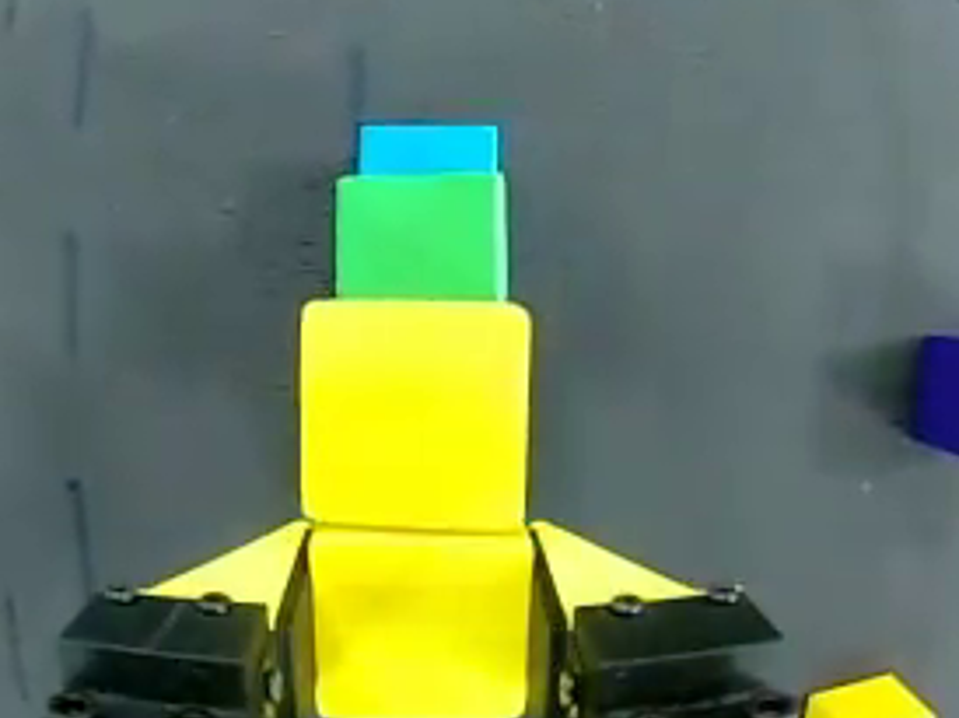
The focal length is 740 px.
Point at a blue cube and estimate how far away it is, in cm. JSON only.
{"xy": [428, 152], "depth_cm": 15.6}
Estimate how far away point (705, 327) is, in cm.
17.7
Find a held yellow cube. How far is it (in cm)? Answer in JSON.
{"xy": [421, 625], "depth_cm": 9.2}
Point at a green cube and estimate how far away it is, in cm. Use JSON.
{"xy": [421, 243], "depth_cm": 12.4}
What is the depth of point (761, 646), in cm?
6.5
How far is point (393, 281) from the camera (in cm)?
12.4
